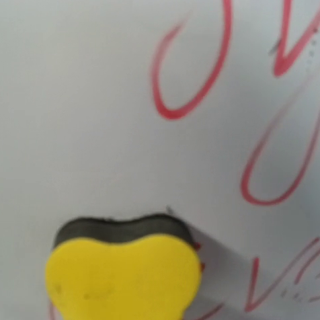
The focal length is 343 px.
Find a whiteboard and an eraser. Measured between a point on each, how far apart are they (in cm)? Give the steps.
Whiteboard: at (27, 114), depth: about 8.6 cm
Eraser: at (123, 277), depth: about 7.7 cm
Gap in the image plane: about 4.6 cm
Depth gap = 8.6 - 7.7 = 0.9 cm
Distance = sqrt(gap in the image plane^2 + depth gap^2) = sqrt(4.6^2 + 0.9^2) = 4.7 cm
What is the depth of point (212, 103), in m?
0.088
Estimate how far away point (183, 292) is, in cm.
7.7
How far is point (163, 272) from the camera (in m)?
0.077
